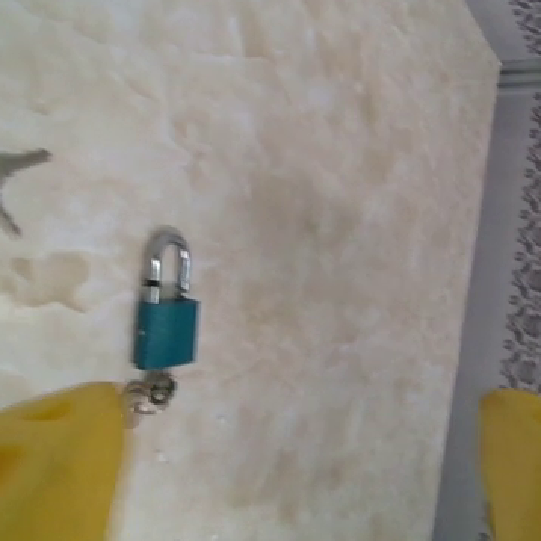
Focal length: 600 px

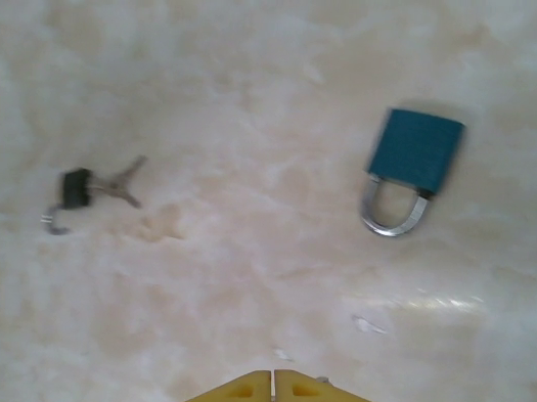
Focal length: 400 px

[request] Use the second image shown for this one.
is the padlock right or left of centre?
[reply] Right
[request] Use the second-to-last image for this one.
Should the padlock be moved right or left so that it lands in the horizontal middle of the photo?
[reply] Right
